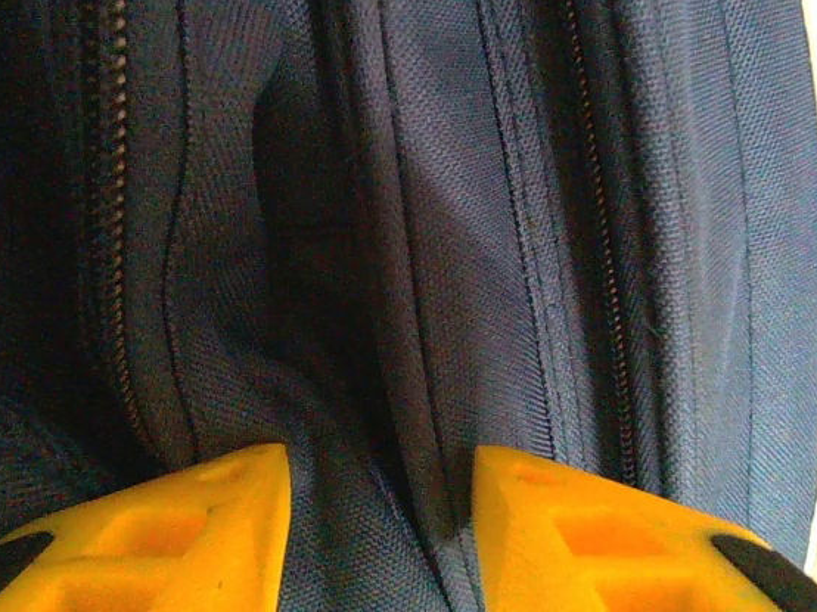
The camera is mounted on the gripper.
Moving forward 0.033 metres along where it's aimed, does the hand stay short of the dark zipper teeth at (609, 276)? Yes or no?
No.
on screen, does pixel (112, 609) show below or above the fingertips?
Below.
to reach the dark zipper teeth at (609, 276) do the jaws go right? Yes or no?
Yes.
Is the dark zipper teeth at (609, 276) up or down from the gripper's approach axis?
Up.
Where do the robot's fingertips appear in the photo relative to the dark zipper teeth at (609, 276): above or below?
Below.
